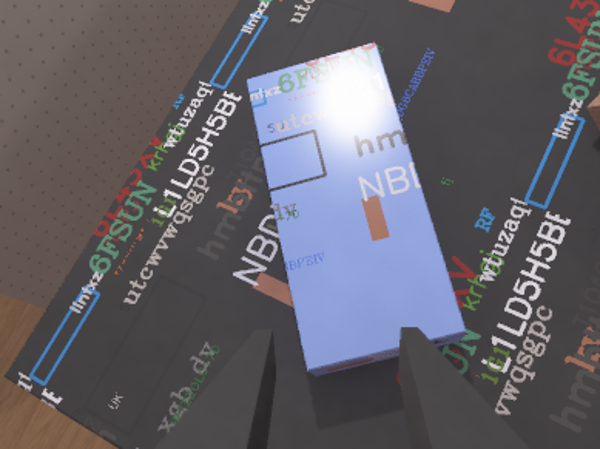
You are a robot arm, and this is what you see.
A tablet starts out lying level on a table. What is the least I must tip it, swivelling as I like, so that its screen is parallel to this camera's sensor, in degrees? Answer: about 25 degrees
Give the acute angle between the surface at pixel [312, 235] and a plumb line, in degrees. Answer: about 90 degrees
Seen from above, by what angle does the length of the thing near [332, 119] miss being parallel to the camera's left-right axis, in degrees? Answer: about 78 degrees
